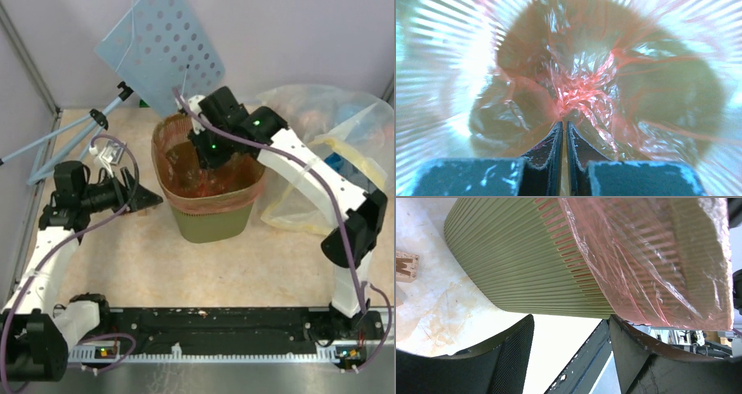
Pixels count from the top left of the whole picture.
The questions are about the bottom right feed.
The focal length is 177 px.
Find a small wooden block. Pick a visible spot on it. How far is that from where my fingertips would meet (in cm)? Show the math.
Where the fingertips would meet: at (571, 319), depth ≈ 14.9 cm
Small wooden block: at (406, 267), depth ≈ 19.6 cm
Forward = object depth - fingertip depth = 19.6 - 14.9 = 4.7 cm
Right of the fingertips ≈ -18.6 cm
Down from the fingertips ≈ -5.1 cm
Distance = √(forward² + right² + down²) = √(4.7² + (-18.6)² + (-5.1)²) = 19.9 cm
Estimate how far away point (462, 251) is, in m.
0.233
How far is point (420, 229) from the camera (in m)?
0.232
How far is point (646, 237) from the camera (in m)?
0.096
